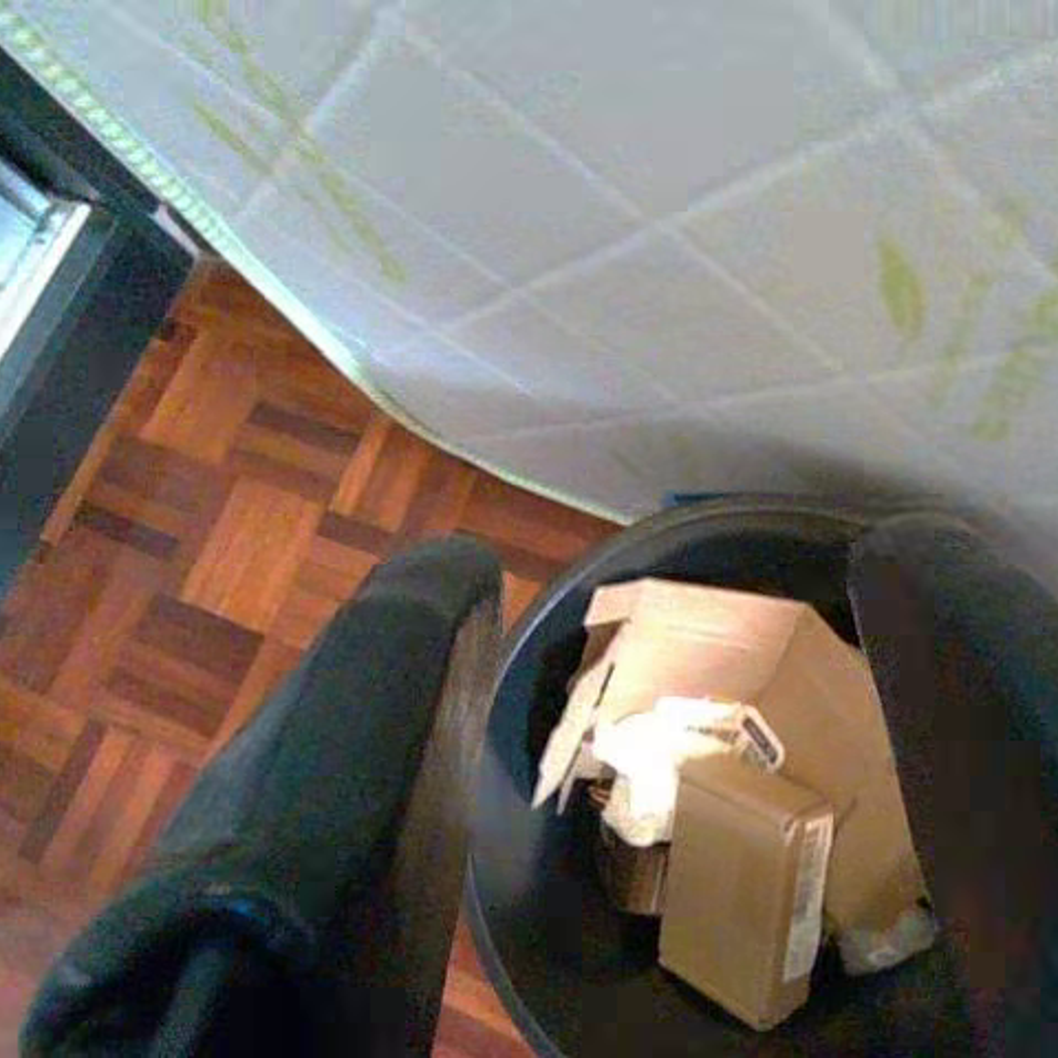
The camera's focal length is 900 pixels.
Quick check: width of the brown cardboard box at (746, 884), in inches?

Approximately 3.4 in

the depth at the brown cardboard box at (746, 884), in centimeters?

Approximately 48.2 cm

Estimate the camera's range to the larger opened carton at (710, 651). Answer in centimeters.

Approximately 49.3 cm

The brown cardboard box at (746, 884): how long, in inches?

Approximately 5.0 in

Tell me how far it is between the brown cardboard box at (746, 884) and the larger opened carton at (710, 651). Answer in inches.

Approximately 5.0 in

